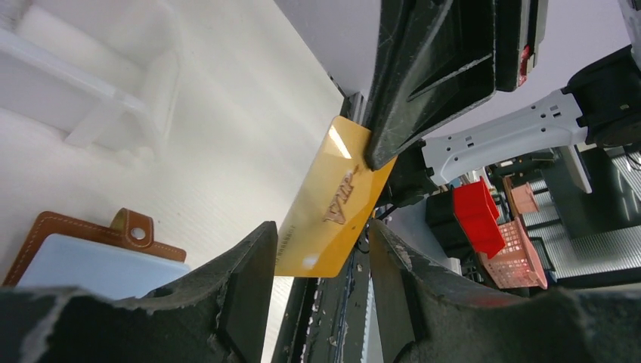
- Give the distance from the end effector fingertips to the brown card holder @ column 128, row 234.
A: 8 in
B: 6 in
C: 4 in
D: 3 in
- B
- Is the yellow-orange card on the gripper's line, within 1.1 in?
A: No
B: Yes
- B
